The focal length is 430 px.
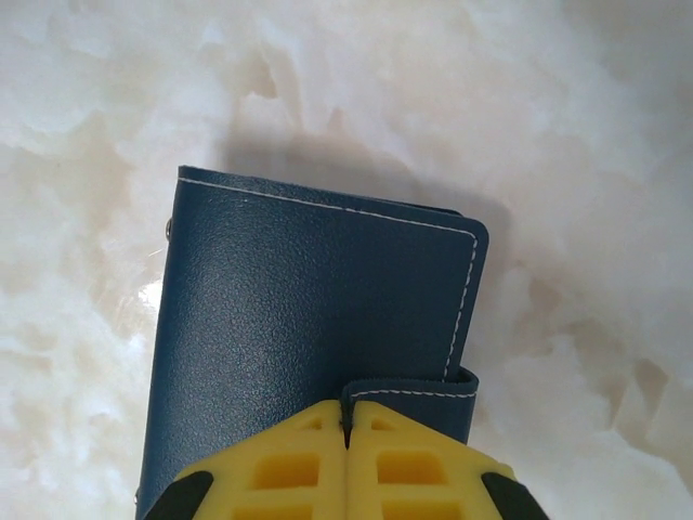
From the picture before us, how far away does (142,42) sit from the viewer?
0.386 ft

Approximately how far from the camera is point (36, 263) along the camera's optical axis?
127 millimetres

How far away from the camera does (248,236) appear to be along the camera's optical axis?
0.324 feet

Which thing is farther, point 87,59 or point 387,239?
point 87,59

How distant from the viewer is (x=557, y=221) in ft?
0.366

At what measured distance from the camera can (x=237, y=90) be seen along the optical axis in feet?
0.382

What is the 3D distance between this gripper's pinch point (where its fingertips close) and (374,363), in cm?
1.5

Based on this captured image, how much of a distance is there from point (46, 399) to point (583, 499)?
163 millimetres

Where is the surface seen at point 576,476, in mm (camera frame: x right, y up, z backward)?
(64, -59, -118)

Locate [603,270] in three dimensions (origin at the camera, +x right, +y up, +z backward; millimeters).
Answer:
(68, -1, -112)

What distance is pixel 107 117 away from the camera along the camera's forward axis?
0.121 meters

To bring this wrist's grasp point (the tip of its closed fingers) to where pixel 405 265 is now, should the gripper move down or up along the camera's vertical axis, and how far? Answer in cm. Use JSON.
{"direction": "up", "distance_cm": 3.5}

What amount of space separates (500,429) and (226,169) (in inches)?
4.16

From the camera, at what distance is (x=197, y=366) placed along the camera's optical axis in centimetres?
10.3

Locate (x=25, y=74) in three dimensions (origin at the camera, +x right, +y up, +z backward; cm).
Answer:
(-9.3, 5.5, -12.2)

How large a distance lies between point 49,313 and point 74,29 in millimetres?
83

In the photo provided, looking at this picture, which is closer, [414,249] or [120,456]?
[414,249]

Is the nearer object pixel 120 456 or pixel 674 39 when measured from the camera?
pixel 674 39

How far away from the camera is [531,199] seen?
0.112 metres

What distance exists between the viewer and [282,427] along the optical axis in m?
0.078

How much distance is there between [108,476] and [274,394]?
74 mm

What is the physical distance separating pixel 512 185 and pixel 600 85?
33 millimetres

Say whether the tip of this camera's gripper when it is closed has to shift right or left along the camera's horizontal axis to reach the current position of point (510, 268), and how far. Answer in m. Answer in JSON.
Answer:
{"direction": "right", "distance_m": 0.043}

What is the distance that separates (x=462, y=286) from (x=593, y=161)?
0.049 m

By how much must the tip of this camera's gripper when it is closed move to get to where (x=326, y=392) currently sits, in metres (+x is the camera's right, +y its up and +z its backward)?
(-0.005, 0.005, -0.008)
